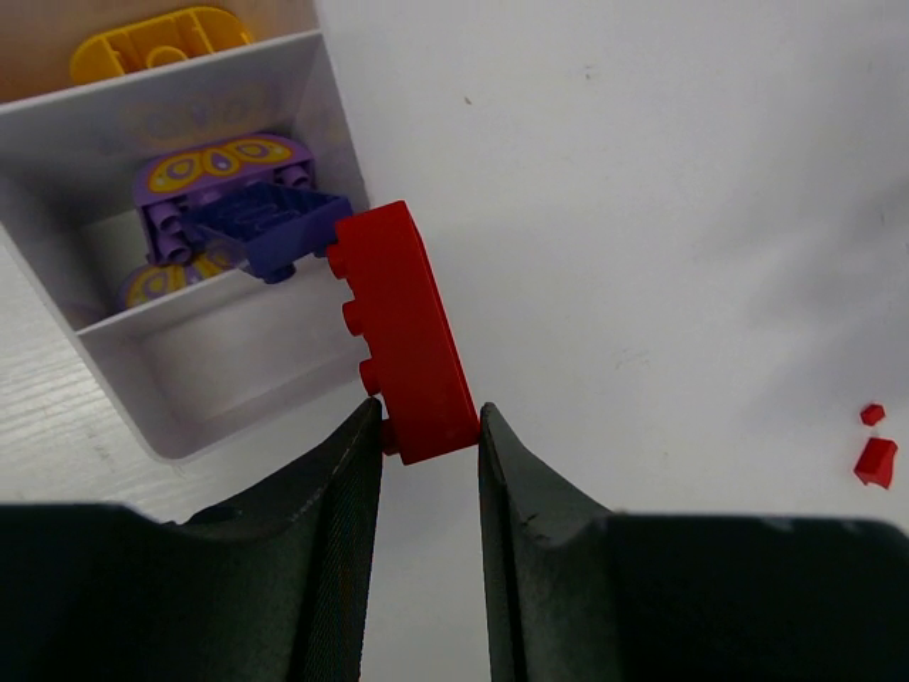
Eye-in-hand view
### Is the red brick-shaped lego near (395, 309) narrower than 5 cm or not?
Yes.

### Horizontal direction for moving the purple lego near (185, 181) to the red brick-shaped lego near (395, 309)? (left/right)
Right.

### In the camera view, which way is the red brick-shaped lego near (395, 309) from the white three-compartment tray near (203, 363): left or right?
Right.

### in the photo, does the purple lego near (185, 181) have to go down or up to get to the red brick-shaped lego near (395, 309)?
Down.

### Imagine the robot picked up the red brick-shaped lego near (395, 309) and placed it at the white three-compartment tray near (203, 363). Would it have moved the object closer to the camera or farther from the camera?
Farther.

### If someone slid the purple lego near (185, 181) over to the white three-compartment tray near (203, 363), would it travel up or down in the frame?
Down.

